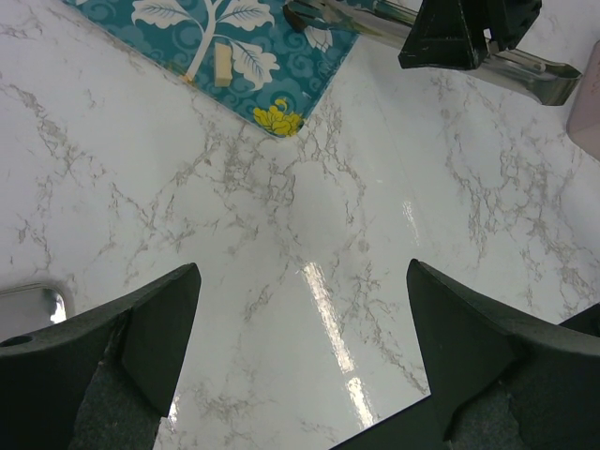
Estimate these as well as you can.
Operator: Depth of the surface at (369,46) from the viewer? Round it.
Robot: I'd say 0.42 m.
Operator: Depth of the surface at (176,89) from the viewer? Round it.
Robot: I'd say 0.36 m.
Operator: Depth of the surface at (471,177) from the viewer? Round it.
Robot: I'd say 0.43 m.
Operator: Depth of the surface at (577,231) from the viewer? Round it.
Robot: I'd say 0.46 m.
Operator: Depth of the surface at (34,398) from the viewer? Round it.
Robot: I'd say 0.06 m.
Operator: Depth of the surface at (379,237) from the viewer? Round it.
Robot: I'd say 0.39 m.
